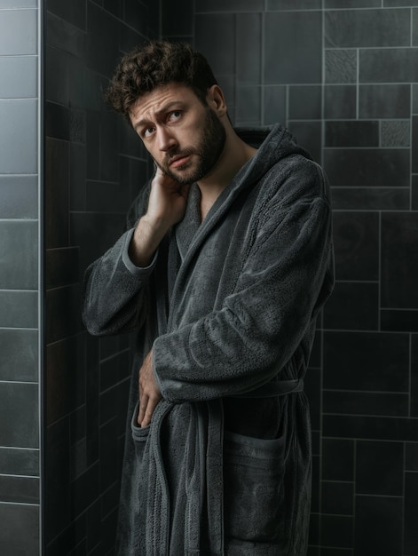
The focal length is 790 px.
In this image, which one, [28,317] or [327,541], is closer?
[28,317]

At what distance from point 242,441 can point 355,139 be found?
47.6 inches

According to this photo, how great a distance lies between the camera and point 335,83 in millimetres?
2461

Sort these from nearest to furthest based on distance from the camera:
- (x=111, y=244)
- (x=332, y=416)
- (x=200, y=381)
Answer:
(x=200, y=381), (x=111, y=244), (x=332, y=416)

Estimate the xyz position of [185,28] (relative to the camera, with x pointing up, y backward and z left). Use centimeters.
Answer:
(80, -253, 7)

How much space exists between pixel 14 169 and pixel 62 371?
49 centimetres

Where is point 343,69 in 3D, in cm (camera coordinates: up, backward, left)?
(65, -245, -42)

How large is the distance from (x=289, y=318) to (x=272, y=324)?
4cm

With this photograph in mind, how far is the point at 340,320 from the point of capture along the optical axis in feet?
8.31

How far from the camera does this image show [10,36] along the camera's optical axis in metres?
1.71

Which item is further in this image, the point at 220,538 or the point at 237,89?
the point at 237,89

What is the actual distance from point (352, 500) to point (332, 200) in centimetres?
98

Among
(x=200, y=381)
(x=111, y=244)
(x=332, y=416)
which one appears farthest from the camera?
(x=332, y=416)

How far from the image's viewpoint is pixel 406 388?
99.2 inches

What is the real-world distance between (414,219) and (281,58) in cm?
65

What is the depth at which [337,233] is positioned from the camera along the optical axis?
98.6 inches

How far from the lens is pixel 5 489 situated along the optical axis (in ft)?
5.87

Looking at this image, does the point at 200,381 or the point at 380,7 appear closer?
the point at 200,381

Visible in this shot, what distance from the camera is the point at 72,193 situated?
1889 millimetres

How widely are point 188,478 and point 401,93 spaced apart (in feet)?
4.62

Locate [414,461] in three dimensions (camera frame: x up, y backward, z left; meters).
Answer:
(-0.59, -2.54, -0.66)

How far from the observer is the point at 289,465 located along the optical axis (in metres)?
1.72

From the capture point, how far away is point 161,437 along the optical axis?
171 centimetres
